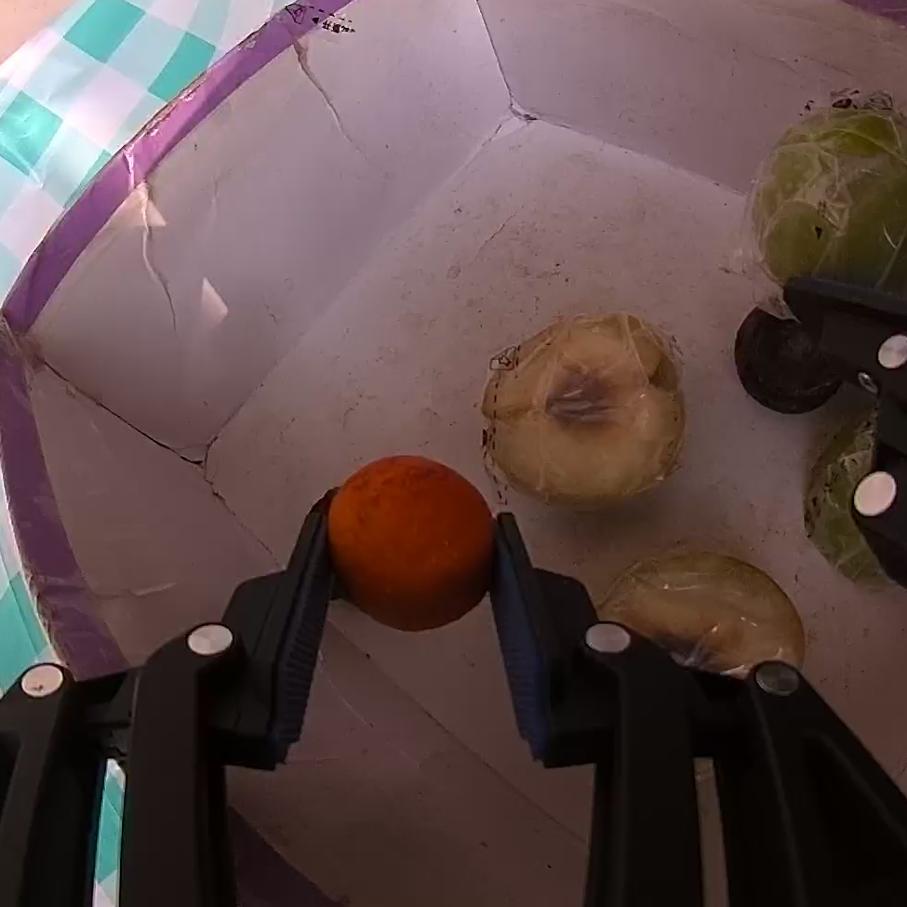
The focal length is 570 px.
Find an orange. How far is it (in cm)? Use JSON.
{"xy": [406, 525], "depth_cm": 10.6}
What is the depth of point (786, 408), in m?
0.159
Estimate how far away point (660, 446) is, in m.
0.144
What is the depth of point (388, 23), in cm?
20.7
